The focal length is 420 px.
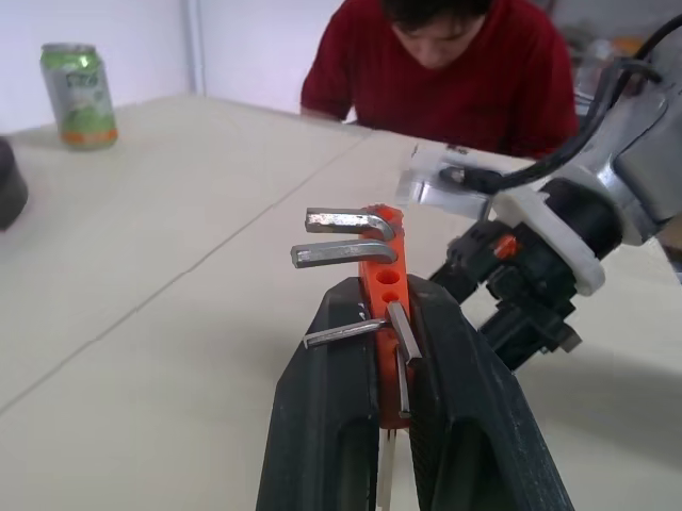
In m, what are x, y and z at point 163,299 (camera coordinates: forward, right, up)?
(0.288, -0.123, -0.029)

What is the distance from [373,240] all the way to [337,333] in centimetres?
2.0

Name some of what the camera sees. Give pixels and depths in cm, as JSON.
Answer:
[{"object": "hex key holder", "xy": [384, 279], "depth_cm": 8.2}]

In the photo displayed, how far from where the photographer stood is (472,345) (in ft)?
0.225

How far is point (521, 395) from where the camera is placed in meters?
0.063

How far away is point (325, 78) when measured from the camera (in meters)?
0.910

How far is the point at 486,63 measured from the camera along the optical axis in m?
0.759

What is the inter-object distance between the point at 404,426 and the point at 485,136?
2.772 feet

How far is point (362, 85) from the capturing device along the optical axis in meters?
0.876

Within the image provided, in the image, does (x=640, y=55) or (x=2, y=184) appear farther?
(x=2, y=184)

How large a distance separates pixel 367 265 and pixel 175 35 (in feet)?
3.313

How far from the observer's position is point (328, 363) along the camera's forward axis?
6.4 cm

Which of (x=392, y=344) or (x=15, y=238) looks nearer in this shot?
(x=392, y=344)

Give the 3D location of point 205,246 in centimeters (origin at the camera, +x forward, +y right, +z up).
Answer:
(34.9, -11.4, 1.0)

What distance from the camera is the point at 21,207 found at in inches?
14.26

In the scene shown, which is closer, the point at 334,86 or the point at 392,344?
the point at 392,344

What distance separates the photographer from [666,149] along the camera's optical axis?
0.599ft

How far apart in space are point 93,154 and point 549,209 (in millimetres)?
502
